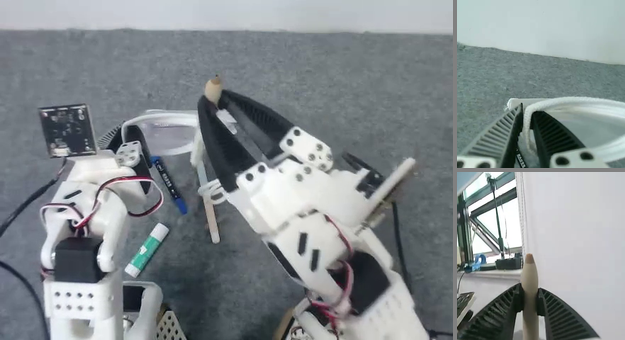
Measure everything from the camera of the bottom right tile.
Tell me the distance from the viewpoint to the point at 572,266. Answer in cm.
Depth: 63.4 cm.
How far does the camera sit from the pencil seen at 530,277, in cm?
The camera is 12.3 cm from the pencil seen at 530,277.
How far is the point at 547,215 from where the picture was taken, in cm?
70.4 cm, roughly.
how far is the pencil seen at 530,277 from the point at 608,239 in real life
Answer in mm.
~459 mm
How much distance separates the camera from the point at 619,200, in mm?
That's 494 mm.
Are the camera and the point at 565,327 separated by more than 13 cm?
no
